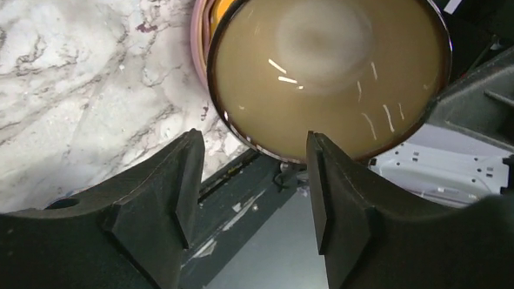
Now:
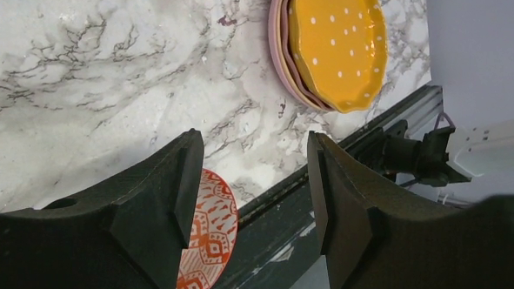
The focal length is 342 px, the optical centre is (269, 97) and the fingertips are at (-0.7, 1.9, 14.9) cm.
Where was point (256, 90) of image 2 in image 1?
[177, 96]
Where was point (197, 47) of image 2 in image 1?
[114, 55]
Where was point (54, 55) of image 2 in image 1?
out of view
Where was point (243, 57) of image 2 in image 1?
[165, 63]
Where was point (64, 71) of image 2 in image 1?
out of view
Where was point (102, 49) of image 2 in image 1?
[2, 63]
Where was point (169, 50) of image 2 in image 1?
[82, 60]
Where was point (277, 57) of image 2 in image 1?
[199, 61]
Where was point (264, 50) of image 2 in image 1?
[187, 55]
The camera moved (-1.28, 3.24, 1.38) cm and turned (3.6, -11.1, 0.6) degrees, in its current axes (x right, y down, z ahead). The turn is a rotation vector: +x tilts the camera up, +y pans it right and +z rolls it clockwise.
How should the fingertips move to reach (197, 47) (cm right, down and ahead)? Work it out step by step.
Match in image 1: (114, 55)
Lens distortion: small
Corrected for the turn = (114, 55) rotated by (-3.6, 11.1, -0.6) degrees = (189, 80)
Shift in y = 80 - 47 = 33 px
Pixels from centre = 80 - 97 = -17 px
Depth = (focal length × move down - pixels from centre × move ahead) / shift = (342 × 3.24 - (-17) × 1.38) / 33 = (1108.08 - (-23.46)) / 33 = 1131.54 / 33 = 34.3 cm
Right of the camera = (x - centre x) × depth / focal length = (197 - 269) × 34.3 / 342 = -7.2 cm
Down from the camera = (y - centre y) × depth / focal length = (47 - 97) × 34.3 / 342 = -5.0 cm
Offset = (right, down, depth) - fingertips = (-7.2, -5.0, 34.3) - (-0.7, 1.9, 14.9) = (-6.5, -6.9, 19.4) cm
Between the fingers? no
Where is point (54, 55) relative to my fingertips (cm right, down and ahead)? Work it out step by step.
Match in image 1: out of view, so can't triangulate
Depth ≈ 25.1 cm
Right of the camera ≈ -16.0 cm
Down from the camera ≈ -3.1 cm
Offset = (right, down, depth) - fingertips = (-16.0, -3.1, 25.1) - (-0.7, 1.9, 14.9) = (-15.3, -5.0, 10.2) cm
Between the fingers? no
